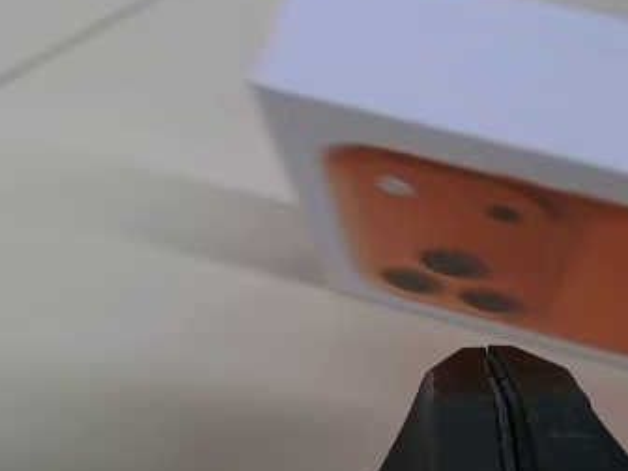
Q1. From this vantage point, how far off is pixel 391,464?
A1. It's roughly 72 millimeters from the lens.

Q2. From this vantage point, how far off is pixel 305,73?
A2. It's roughly 124 millimeters from the lens.

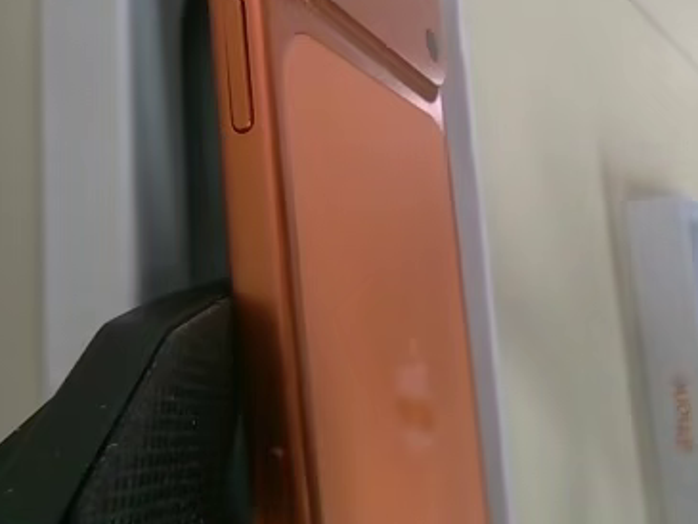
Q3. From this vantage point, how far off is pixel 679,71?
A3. It's roughly 436 millimeters from the lens.

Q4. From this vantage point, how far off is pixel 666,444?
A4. It's roughly 310 millimeters from the lens.

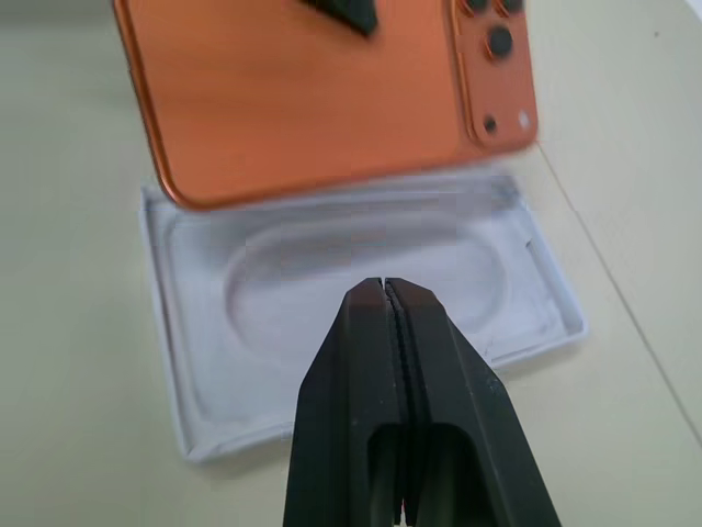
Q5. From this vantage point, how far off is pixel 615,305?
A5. It's roughly 243 millimeters from the lens.

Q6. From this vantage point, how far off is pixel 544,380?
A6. It's roughly 203 millimeters from the lens.

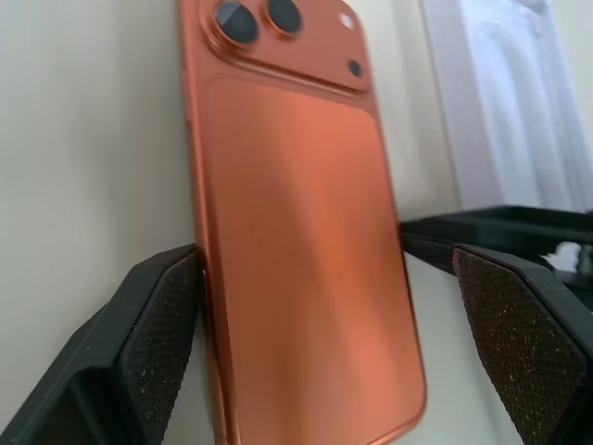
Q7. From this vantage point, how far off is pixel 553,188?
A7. It's roughly 225 millimeters from the lens.

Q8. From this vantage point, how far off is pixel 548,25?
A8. It's roughly 256 millimeters from the lens.

